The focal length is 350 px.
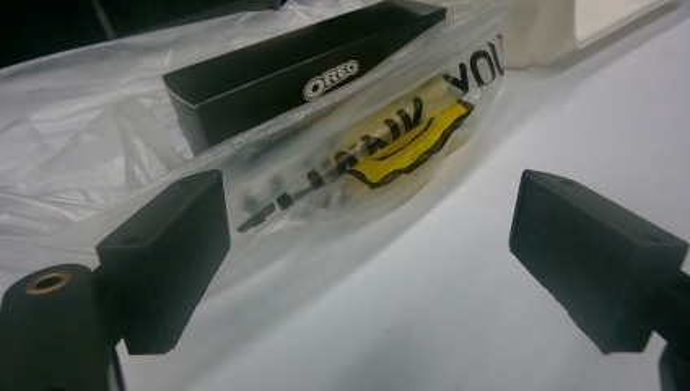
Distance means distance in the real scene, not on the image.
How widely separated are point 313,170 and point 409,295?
2.81 inches

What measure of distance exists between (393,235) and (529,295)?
61mm

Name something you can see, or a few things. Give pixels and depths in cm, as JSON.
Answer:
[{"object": "yellow smiley", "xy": [409, 140], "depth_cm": 18.9}, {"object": "black Oreo box", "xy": [277, 82], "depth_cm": 18.6}]

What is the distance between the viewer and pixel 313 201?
16.9 cm

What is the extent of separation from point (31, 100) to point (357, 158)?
0.585 ft

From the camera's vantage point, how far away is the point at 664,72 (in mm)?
270

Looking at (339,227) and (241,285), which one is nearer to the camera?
(241,285)

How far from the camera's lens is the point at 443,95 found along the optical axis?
0.201 m

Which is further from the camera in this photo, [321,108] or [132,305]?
[321,108]

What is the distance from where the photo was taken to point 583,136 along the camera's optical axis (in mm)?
216

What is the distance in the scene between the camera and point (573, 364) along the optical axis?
0.117 metres

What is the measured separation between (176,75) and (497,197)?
0.184m

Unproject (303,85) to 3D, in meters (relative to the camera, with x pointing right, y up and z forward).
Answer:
(-0.022, 0.060, 0.195)

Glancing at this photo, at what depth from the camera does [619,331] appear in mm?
68

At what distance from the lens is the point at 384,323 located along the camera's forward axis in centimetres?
13.4

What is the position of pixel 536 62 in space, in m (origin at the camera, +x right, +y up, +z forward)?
(0.157, 0.107, 0.284)

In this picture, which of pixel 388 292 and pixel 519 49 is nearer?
pixel 388 292

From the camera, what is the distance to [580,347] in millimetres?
121
